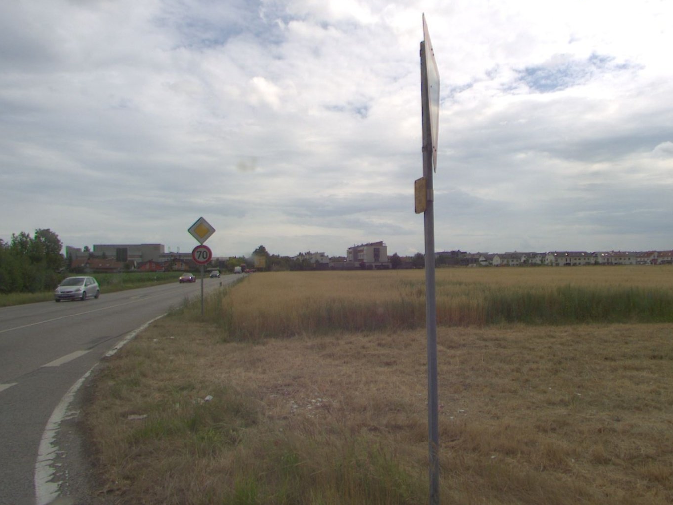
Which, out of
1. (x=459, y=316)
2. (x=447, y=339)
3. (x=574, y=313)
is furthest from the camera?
(x=574, y=313)

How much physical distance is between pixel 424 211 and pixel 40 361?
8046mm

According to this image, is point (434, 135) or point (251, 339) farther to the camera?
point (251, 339)

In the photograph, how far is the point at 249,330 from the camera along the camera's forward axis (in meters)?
12.2

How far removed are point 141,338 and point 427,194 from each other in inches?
381

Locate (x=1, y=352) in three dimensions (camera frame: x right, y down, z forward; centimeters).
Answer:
(-657, 189, 994)

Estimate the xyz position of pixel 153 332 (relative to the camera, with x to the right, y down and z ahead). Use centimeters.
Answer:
(-432, 182, 1178)

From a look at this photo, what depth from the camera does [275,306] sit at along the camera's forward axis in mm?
13209

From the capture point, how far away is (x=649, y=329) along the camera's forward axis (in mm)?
12134

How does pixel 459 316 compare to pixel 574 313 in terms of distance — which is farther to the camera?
pixel 574 313

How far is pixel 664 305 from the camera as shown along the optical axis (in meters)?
14.6

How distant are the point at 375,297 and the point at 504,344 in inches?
227

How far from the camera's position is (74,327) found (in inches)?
566

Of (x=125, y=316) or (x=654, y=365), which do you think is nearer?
(x=654, y=365)

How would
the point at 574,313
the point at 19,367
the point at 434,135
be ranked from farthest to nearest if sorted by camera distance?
the point at 574,313 > the point at 19,367 > the point at 434,135

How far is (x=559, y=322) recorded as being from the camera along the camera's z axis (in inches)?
516

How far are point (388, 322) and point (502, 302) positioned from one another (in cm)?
378

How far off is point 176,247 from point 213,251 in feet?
3.59

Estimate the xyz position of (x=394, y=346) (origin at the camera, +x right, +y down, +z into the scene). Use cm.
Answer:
(117, 181, 968)

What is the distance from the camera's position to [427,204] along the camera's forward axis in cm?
282

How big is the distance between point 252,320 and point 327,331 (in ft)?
6.62

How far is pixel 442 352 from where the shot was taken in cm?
902

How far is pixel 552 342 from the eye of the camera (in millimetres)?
9961
